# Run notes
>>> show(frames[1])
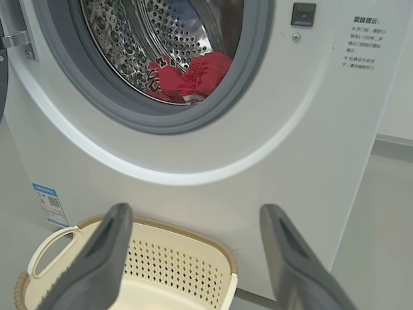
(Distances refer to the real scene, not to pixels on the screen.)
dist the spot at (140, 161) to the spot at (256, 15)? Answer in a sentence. The actual distance between the spot at (140, 161) and the spot at (256, 15) is close to 0.268 metres.
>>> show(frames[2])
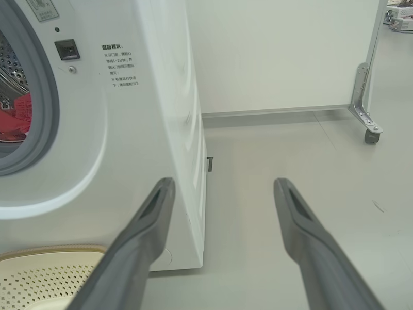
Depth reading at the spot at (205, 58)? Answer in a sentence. The spot at (205, 58) is at a depth of 0.846 metres.
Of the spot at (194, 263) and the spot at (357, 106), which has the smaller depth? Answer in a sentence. Comparing the spot at (194, 263) with the spot at (357, 106), the nearer to the camera is the spot at (194, 263).
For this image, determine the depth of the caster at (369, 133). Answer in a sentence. Measured from the camera, the caster at (369, 133) is 0.825 metres away.
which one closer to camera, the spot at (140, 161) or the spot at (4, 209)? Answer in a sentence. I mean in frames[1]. Comparing the spot at (140, 161) with the spot at (4, 209), the nearer to the camera is the spot at (140, 161).
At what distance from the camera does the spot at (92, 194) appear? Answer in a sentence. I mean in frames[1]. Seen from the camera, the spot at (92, 194) lies at a depth of 0.567 metres.
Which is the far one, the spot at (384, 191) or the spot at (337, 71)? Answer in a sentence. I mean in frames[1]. Seen from the camera, of the spot at (384, 191) and the spot at (337, 71) the further one is the spot at (384, 191).
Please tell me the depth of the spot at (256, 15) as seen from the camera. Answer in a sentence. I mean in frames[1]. The spot at (256, 15) has a depth from the camera of 0.342 metres.
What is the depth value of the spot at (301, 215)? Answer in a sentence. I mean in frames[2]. The spot at (301, 215) has a depth from the camera of 0.084 metres.
